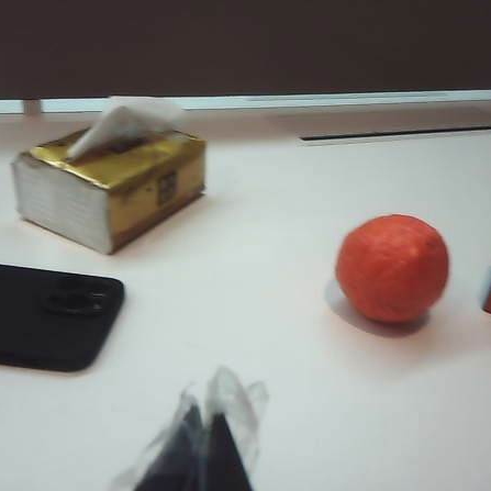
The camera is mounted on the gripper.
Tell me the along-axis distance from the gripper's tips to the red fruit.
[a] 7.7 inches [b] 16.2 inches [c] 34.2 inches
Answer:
a
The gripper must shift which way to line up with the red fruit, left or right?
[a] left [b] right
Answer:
b
